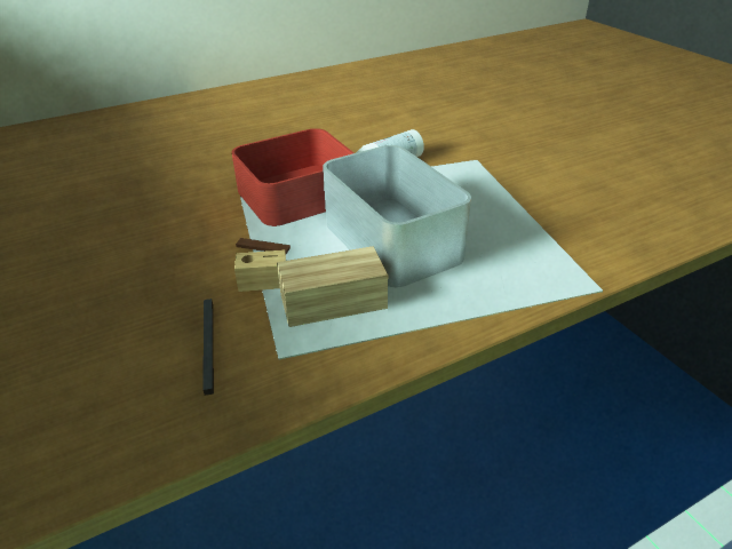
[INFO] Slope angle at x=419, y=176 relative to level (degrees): 90
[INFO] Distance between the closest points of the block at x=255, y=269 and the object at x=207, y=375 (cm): 3
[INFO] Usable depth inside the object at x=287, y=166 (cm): 6
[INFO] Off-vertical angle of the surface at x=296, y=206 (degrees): 0
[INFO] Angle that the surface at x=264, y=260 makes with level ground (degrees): 1
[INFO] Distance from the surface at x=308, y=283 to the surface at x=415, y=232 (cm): 14
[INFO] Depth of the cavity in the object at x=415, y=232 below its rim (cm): 9
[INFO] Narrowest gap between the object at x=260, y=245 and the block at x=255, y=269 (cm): 4
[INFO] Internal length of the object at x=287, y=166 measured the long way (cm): 15
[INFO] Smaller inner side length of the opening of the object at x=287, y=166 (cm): 13
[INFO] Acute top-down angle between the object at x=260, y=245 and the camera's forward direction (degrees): 75
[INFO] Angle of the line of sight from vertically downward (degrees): 52
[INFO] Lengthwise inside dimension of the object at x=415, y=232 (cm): 18
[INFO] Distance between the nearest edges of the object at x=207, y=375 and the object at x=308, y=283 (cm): 8
